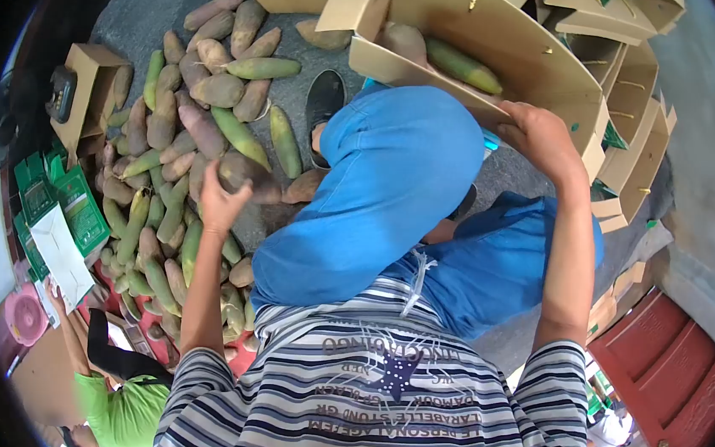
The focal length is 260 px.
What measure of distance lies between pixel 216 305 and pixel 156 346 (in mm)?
1006

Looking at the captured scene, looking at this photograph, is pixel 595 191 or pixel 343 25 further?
pixel 595 191

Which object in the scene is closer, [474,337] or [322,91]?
[474,337]

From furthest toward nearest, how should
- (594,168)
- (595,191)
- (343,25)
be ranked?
(595,191), (594,168), (343,25)

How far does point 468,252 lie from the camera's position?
1.240ft

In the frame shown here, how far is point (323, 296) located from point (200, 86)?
0.544 m

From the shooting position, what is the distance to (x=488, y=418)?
0.167m

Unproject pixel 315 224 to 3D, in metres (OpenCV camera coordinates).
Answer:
(-0.046, 0.001, 0.284)

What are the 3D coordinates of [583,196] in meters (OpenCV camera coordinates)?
(0.241, -0.028, 0.201)

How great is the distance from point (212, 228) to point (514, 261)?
1.536 ft

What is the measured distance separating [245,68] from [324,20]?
0.289 meters

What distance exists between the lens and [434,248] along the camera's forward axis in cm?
42.2

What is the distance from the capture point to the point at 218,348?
35.0 cm

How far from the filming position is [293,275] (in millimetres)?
322

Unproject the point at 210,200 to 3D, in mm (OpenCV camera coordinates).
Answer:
(-248, -38, 389)

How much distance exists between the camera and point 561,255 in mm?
235

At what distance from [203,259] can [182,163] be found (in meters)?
0.413

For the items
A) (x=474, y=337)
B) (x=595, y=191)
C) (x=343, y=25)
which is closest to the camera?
(x=343, y=25)

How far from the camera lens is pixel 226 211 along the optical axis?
1.277ft

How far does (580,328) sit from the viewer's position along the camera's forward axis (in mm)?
221

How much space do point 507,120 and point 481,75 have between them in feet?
0.791

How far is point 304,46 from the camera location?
52.7 cm
